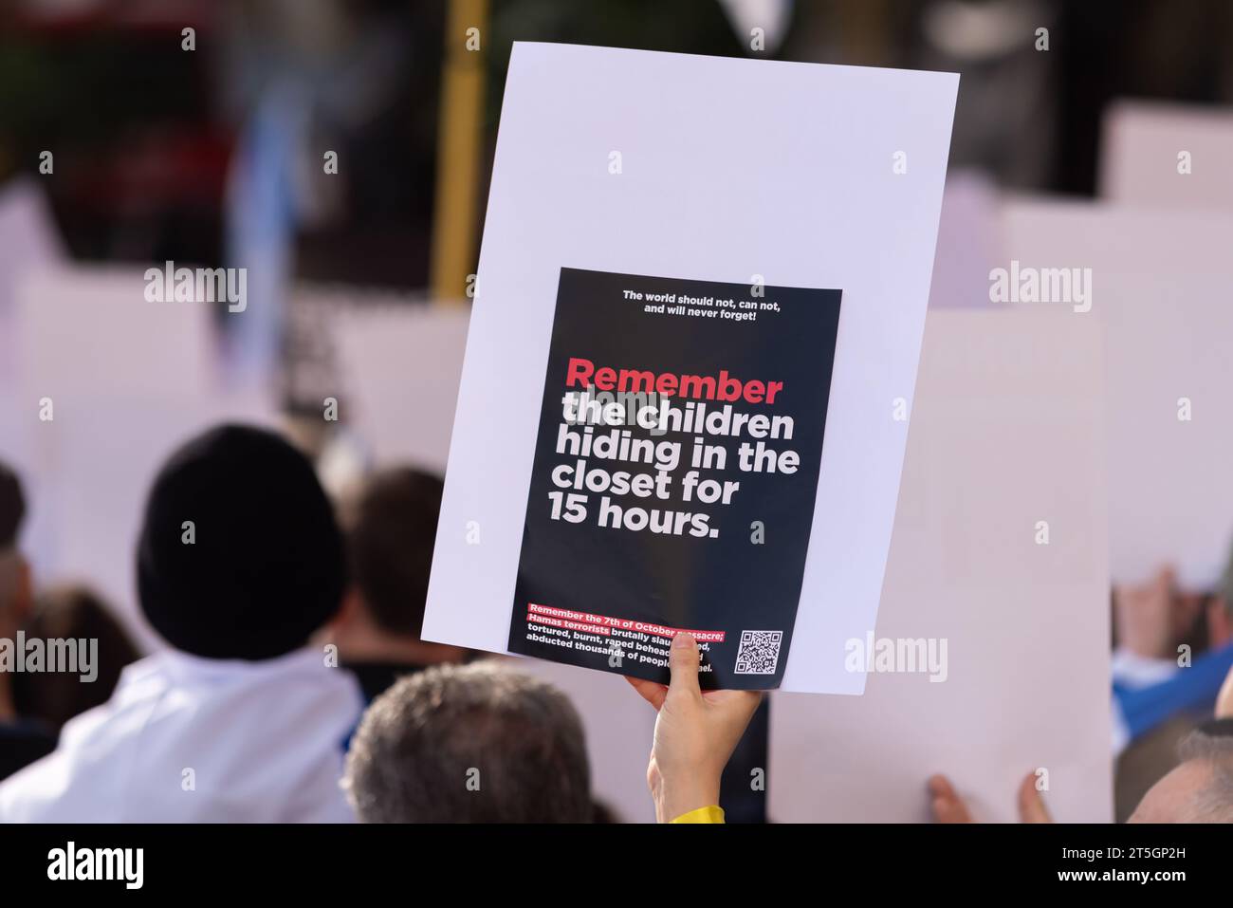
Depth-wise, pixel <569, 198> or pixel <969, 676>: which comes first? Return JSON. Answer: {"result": "pixel <569, 198>"}
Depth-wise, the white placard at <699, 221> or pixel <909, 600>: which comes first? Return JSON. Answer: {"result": "white placard at <699, 221>"}
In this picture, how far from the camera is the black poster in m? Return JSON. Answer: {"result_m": 1.64}
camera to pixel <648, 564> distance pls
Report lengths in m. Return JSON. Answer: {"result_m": 1.64}
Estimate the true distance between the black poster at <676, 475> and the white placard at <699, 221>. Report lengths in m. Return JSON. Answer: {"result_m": 0.19}
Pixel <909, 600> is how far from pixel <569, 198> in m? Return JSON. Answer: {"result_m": 0.52}
